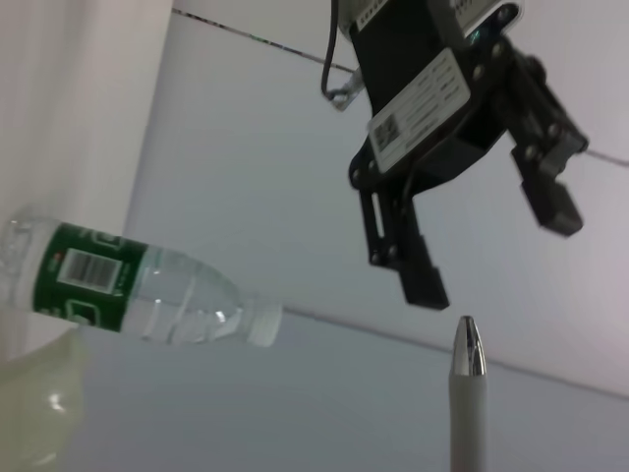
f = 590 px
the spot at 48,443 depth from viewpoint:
44.9 centimeters
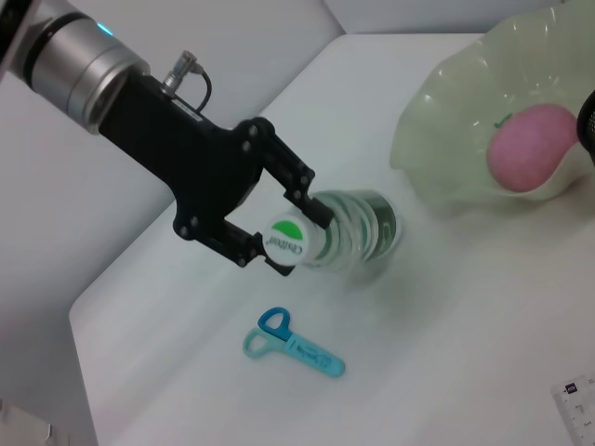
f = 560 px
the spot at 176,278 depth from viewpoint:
68.7 centimeters
